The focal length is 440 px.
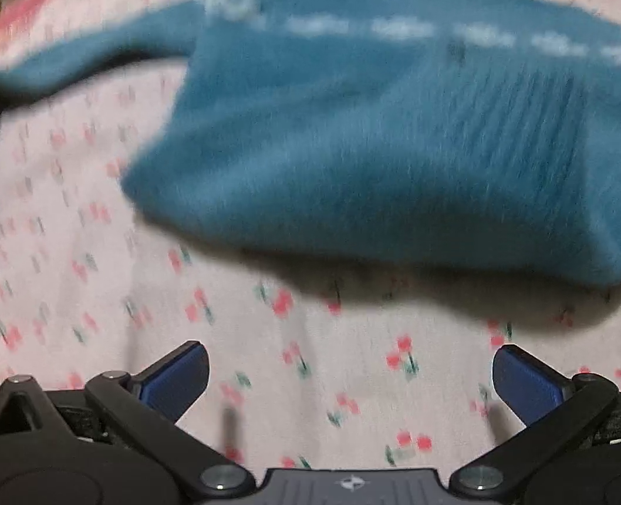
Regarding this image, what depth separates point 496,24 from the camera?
0.35 metres

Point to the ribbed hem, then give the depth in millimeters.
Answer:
[524, 114], 144 millimeters

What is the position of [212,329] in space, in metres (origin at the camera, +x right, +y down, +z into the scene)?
(-0.045, 0.035, 0.196)

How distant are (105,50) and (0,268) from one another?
0.20 m

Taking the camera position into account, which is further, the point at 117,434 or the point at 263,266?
the point at 263,266

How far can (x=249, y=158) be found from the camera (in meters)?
0.21

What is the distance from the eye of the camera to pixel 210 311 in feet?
0.66

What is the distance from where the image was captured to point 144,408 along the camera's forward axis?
0.268 ft

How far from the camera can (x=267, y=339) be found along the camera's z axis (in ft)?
0.63

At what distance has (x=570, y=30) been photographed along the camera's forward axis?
350 mm

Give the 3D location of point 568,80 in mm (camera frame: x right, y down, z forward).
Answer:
(96, -65, 135)

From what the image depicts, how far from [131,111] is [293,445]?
0.832ft

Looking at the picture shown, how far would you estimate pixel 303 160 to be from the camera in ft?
0.59

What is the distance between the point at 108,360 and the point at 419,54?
11.49 inches

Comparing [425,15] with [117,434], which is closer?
[117,434]

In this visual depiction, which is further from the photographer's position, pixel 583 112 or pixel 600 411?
pixel 583 112

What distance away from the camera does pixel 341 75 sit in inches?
11.13

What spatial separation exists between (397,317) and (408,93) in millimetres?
99
